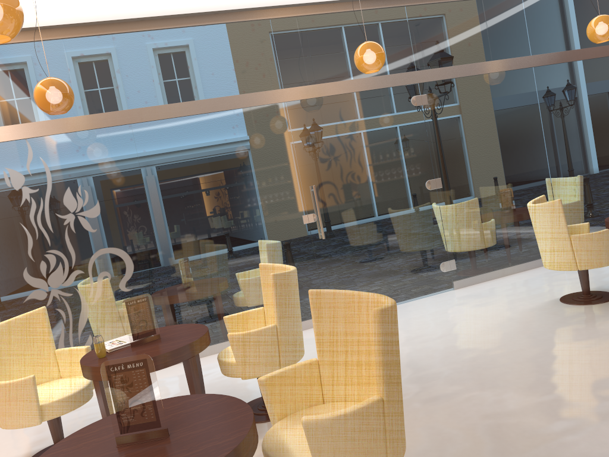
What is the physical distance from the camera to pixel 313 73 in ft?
19.1

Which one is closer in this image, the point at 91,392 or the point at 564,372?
the point at 564,372

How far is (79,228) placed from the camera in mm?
5185

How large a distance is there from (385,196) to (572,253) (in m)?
2.09

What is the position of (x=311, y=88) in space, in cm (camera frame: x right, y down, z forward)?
(8, -155, 582)

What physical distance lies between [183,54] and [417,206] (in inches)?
122

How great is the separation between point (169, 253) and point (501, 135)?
4.22 m

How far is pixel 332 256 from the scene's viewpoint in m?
5.93

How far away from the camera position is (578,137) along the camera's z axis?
22.5ft

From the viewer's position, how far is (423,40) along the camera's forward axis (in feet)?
20.4

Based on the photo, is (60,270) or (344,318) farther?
(60,270)

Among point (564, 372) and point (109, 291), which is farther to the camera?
point (109, 291)

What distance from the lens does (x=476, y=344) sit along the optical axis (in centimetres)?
437

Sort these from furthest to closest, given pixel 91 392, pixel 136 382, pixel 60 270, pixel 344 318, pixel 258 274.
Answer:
pixel 258 274 → pixel 60 270 → pixel 91 392 → pixel 344 318 → pixel 136 382

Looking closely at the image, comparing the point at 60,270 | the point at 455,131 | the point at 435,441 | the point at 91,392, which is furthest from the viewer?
the point at 455,131

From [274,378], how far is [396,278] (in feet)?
12.5

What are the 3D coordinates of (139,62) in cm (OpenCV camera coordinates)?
(-166, -167, 532)

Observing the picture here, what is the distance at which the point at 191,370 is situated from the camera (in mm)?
3426

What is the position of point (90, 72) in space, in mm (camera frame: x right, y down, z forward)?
(-2110, -1536, 5190)

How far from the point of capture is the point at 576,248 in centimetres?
470

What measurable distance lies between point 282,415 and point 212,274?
3.17 metres

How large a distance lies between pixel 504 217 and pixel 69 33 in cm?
528

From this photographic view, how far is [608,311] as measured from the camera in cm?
455
